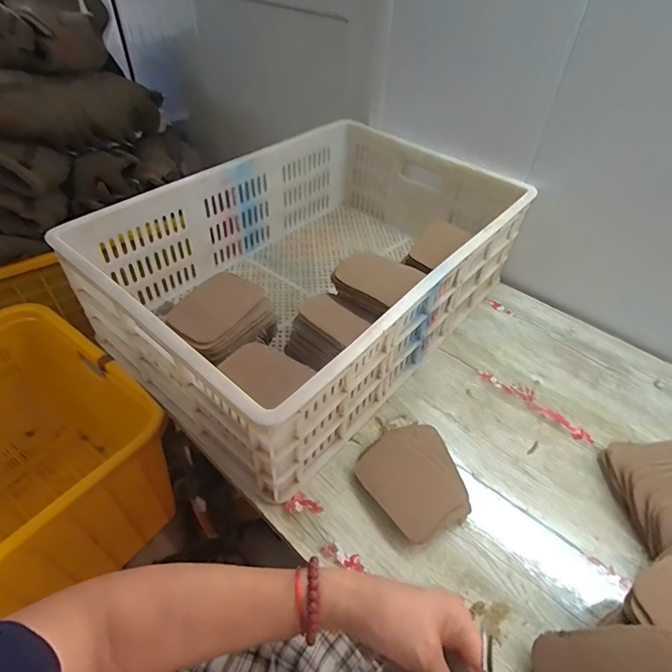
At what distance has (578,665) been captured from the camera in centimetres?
38.6

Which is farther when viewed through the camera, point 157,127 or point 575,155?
point 157,127

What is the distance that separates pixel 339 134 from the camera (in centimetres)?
88.8

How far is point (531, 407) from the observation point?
628 mm

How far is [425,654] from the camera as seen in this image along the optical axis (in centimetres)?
30.9

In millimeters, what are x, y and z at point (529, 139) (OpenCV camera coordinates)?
(313, -317, 700)

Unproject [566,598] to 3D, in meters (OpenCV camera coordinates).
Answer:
(0.240, 0.274, 0.452)

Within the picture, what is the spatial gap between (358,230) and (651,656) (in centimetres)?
79.4

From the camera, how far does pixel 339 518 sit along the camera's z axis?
1.627ft

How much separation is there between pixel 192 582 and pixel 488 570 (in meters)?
0.317

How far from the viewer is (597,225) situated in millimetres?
720

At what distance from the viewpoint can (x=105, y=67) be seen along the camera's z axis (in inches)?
49.80

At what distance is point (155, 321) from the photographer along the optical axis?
0.443 m

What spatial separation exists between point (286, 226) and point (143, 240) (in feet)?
1.074

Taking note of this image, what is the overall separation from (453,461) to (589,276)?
0.439 m

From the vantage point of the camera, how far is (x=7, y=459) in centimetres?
110.7

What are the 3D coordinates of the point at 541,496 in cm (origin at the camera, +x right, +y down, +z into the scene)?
(25.2, 19.7, 53.2)

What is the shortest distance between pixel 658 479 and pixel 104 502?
0.844m

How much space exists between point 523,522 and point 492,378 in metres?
0.219

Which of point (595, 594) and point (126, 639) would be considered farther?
point (595, 594)

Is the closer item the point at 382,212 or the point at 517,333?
the point at 517,333

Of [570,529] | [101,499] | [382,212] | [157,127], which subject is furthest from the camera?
[157,127]

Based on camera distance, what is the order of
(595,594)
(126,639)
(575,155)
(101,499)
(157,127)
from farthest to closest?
1. (157,127)
2. (101,499)
3. (575,155)
4. (595,594)
5. (126,639)
